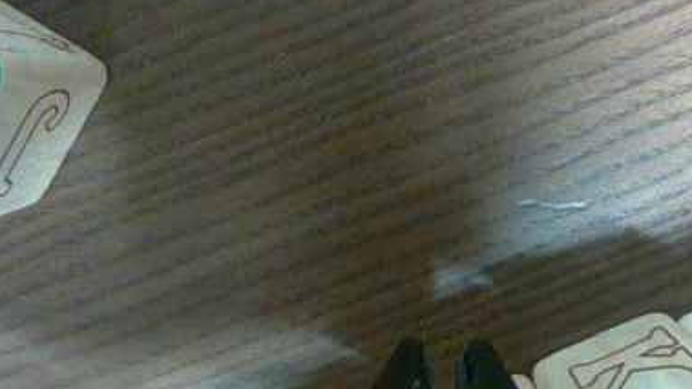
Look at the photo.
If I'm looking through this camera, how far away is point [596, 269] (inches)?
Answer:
~4.3 in
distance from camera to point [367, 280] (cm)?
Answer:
~11.4 cm
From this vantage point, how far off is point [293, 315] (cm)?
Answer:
~11.6 cm
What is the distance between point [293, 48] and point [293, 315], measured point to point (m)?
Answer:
~0.050 m
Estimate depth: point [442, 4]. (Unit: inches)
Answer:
~4.1 in
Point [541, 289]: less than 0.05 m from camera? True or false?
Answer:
false
